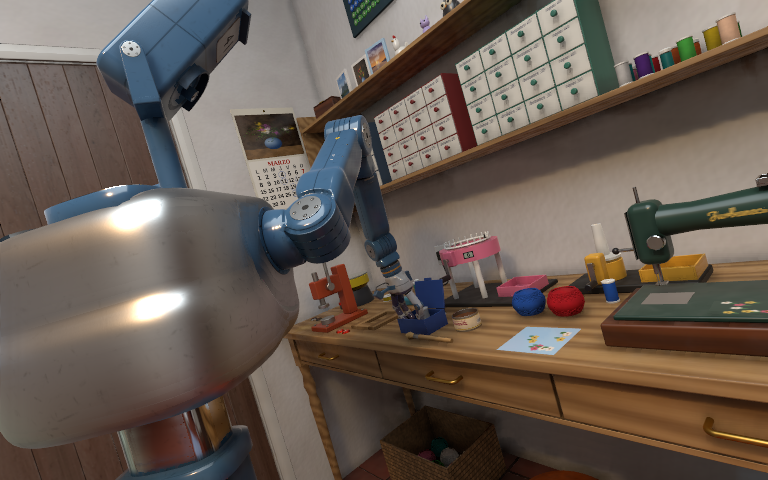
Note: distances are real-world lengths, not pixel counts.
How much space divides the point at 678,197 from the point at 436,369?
0.776m

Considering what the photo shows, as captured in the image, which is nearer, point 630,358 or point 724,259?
point 630,358

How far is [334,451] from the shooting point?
5.678 feet

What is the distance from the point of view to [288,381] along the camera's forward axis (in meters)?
1.733

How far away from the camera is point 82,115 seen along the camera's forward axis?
141.6 centimetres

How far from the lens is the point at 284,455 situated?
1.675 metres

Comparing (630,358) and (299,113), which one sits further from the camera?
(299,113)

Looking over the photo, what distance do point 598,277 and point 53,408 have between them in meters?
1.080

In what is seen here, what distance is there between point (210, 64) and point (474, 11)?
808mm

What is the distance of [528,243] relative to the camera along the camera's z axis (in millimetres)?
1356

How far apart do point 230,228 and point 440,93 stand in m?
0.972

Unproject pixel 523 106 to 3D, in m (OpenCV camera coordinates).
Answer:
(0.392, -0.375, 1.081)

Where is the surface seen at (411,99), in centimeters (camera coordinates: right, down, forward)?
(9.8, -50.2, 137.5)

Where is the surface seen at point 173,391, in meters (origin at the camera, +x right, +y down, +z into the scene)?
(-0.225, 0.162, 0.411)

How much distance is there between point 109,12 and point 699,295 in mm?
2076

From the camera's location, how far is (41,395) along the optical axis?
416 mm

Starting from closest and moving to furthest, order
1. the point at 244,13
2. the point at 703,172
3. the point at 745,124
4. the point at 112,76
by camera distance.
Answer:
the point at 112,76
the point at 244,13
the point at 745,124
the point at 703,172

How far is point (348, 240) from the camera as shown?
694 mm

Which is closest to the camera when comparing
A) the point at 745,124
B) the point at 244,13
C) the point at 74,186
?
the point at 244,13

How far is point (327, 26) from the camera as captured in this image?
73.54 inches

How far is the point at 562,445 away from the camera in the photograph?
1457 mm

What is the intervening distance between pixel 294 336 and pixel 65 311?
1193mm
